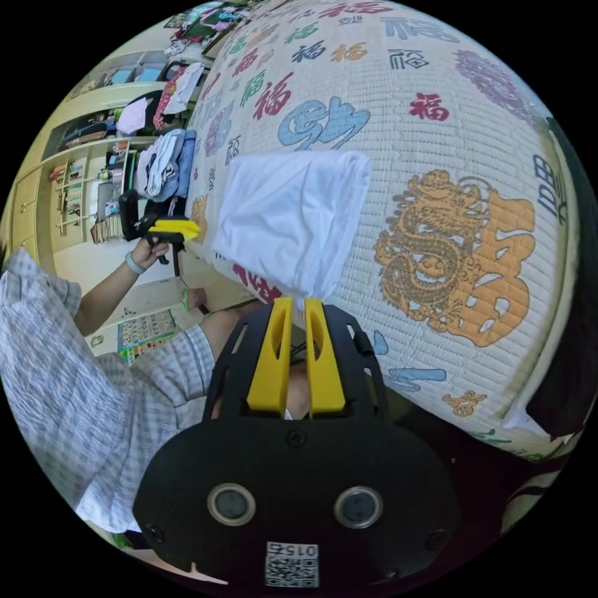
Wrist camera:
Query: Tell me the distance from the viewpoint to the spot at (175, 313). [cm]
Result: 159.2 cm
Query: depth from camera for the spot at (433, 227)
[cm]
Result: 11.9 cm
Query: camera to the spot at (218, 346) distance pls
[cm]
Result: 35.1 cm
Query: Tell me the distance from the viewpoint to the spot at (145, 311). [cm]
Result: 147.4 cm
